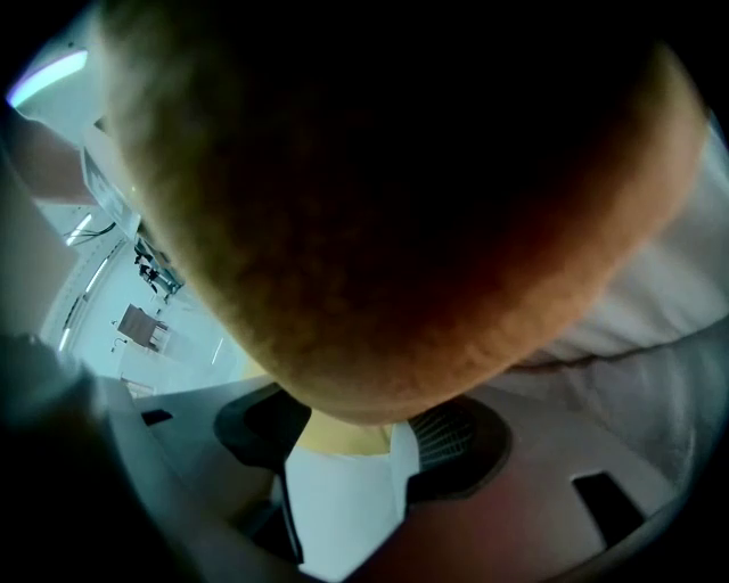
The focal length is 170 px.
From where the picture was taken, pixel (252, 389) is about 60 mm away.
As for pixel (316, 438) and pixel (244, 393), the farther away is pixel (316, 438).
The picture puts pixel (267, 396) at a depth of 57 mm.
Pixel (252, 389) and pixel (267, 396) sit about 9 mm from each other.
